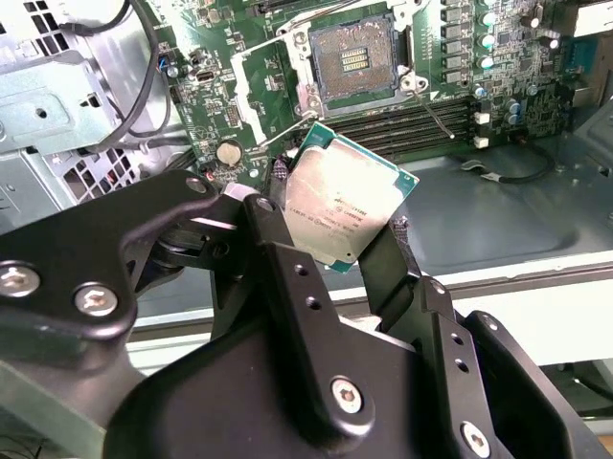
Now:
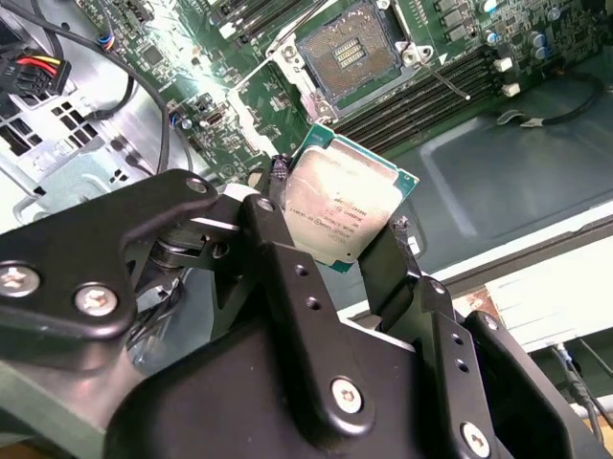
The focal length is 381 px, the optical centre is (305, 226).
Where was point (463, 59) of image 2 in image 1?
[449, 102]
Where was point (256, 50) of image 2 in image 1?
[268, 24]
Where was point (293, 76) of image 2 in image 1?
[297, 62]
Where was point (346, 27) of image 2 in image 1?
[360, 34]
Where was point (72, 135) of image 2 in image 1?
[40, 39]
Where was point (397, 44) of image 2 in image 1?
[400, 67]
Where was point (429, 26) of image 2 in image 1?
[431, 61]
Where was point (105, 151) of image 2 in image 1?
[83, 69]
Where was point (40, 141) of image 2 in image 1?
[2, 31]
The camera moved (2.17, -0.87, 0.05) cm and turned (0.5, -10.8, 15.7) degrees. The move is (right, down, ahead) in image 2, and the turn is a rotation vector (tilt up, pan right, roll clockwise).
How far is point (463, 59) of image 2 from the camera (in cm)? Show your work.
In image 1: (449, 102)
Lens distortion: small
Corrected for the turn = (449, 102) rotated by (-0.5, 10.8, -15.7) degrees = (493, 48)
Parallax in x = 493 − 463 = 30 px
Pixels from centre = 493 − 305 = 188 px
Depth = (focal length × move right − pixels from centre × move ahead) / parallax = (381 × 2.17 − 188 × 0.05) / 30 = (826.77 − 9.4) / 30 = 817.37 / 30 = 27.2 cm
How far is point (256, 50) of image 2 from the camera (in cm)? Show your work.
In image 1: (268, 24)
Lens distortion: small
Corrected for the turn = (268, 24) rotated by (-0.5, 10.8, -15.7) degrees = (287, 38)
Parallax in x = 287 − 256 = 31 px
Pixels from centre = 287 − 305 = -18 px
Depth = (focal length × move right − pixels from centre × move ahead) / parallax = (381 × 2.17 − (-18) × 0.05) / 31 = (826.77 − (-0.9)) / 31 = 827.67 / 31 = 26.7 cm
